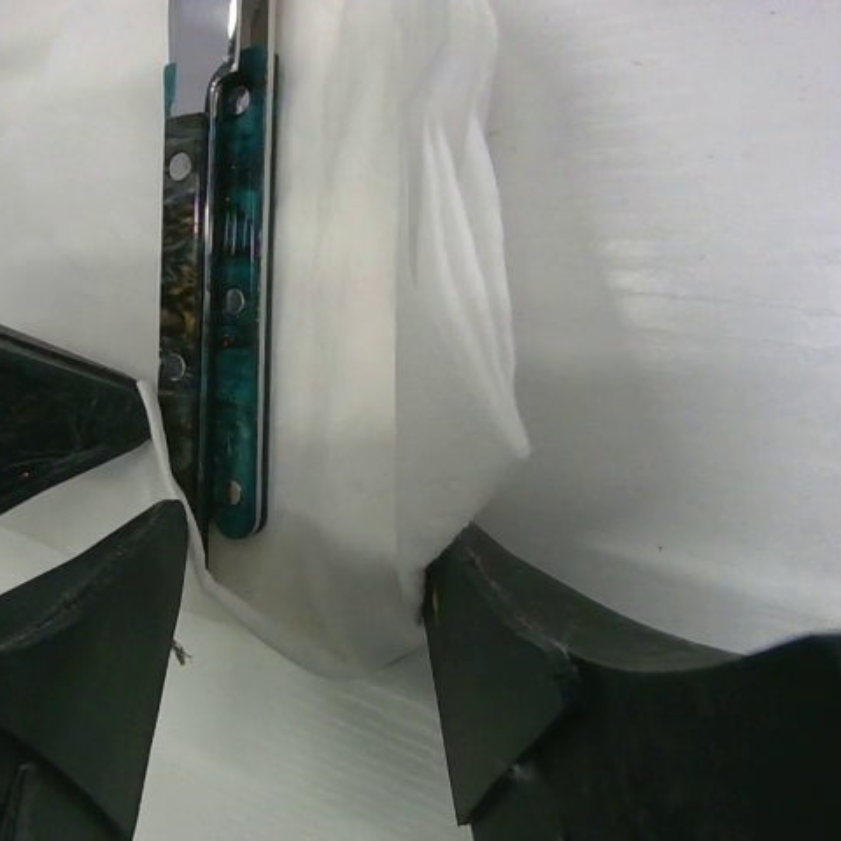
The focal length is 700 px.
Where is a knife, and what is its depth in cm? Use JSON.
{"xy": [221, 74], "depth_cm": 15.6}
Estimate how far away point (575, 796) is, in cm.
6.2
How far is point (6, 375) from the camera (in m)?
0.14
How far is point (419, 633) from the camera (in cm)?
15.2
